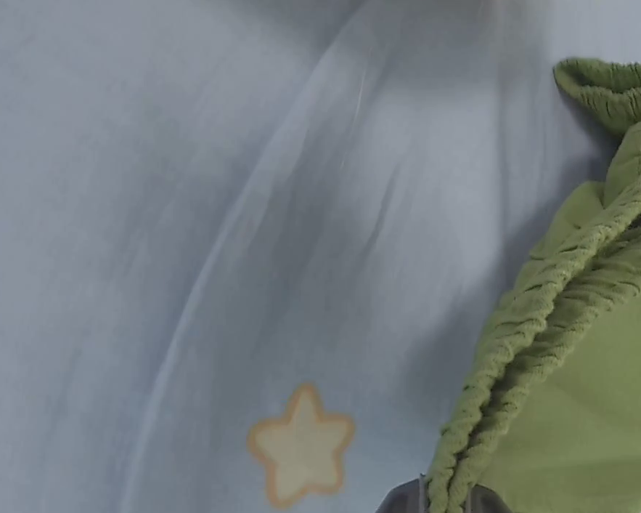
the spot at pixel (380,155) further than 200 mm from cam no
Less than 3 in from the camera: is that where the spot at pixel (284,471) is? no
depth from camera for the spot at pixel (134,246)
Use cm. around 9.6 cm
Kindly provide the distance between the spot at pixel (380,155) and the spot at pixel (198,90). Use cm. around 6.3 cm
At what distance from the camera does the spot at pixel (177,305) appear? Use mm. around 100 mm
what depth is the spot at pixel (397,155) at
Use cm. around 13.5 cm
